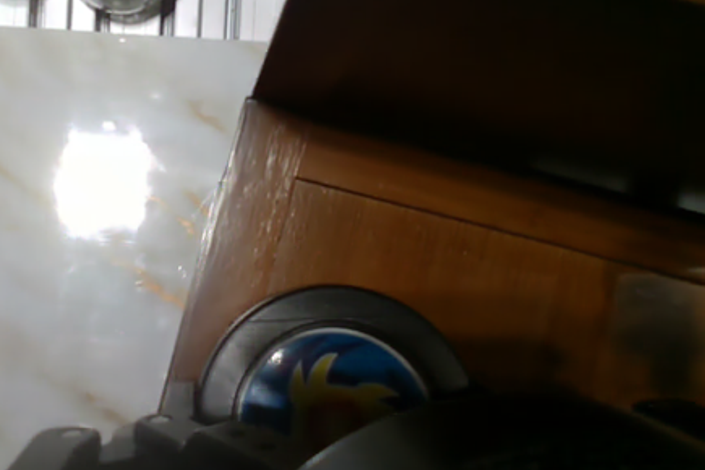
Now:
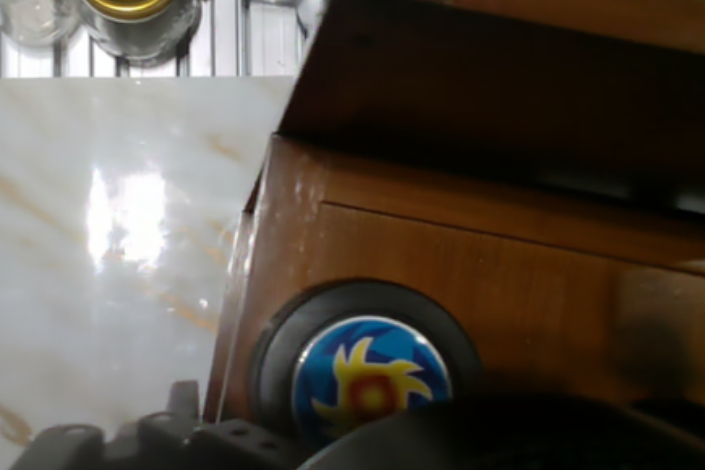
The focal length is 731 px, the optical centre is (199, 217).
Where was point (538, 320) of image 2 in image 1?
[524, 322]
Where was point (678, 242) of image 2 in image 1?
[683, 247]
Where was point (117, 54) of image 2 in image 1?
[98, 6]
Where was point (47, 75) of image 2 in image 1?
[22, 24]
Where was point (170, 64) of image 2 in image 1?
[154, 21]
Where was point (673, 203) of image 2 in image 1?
[676, 201]
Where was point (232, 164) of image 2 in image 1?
[213, 133]
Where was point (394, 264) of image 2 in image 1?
[371, 252]
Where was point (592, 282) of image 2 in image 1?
[586, 285]
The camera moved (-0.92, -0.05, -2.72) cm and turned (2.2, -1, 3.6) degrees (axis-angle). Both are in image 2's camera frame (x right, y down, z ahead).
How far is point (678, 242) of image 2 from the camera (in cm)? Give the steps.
Match in image 1: (683, 247)
Lens distortion: small
Without the rotation = (683, 247) rotated by (-2.2, 1, -3.6) degrees = (704, 244)
Disparity in x = 704 - 678 = 26 px
Pixels from centre = 704 - 199 = 505 px
Depth = (focal length × move right - pixels from centre × move ahead) / disparity = (731 × (-0.92) - 505 × (-2.72)) / 26 = (-672.52 - (-1373.6)) / 26 = 701.08 / 26 = 27.0 cm
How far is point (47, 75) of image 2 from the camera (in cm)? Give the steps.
Match in image 1: (22, 24)
Lens distortion: small
Without the rotation = (22, 24) rotated by (-2.2, 1, -3.6) degrees = (26, 65)
Disparity in x = 26 - 47 = -21 px
Pixels from centre = 26 - 199 = -173 px
Depth = (focal length × move right - pixels from centre × move ahead) / disparity = (731 × (-0.92) - (-173) × (-2.72)) / (-21) = (-672.52 - 470.56) / (-21) = -1143.08 / (-21) = 54.4 cm
